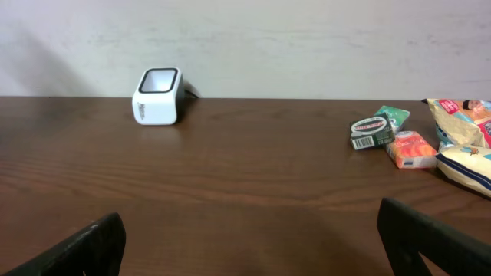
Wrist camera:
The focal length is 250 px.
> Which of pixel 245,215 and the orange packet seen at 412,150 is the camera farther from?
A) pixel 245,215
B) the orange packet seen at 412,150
B
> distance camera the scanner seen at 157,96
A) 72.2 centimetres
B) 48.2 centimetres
B
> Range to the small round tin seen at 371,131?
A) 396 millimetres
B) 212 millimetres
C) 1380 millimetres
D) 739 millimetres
A
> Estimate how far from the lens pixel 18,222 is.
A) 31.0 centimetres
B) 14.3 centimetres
A
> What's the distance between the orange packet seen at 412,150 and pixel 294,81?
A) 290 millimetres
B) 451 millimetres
A
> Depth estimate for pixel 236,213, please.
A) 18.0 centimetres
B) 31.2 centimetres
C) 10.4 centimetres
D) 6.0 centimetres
B
